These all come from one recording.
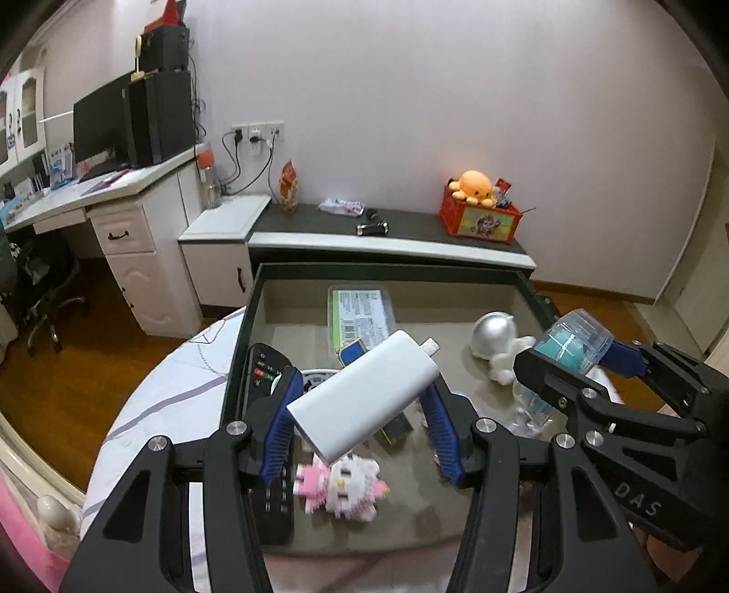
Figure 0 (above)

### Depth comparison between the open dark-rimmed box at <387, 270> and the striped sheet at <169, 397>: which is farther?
The open dark-rimmed box, by depth.

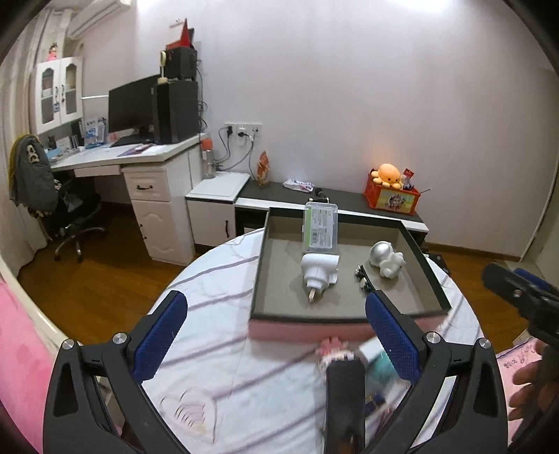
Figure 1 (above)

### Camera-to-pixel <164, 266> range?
126.5 centimeters from the camera.

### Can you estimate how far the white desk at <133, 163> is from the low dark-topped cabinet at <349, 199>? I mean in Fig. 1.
Around 128.2 centimeters, point to point.

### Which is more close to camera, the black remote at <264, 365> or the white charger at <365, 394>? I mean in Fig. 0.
The white charger, by the look of it.

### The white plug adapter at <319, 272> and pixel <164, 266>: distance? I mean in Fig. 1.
I get 126.1 centimeters.

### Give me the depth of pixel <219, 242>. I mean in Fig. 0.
The depth is 93.7 centimeters.

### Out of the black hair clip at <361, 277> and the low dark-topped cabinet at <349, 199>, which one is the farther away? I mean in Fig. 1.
Farther: the low dark-topped cabinet

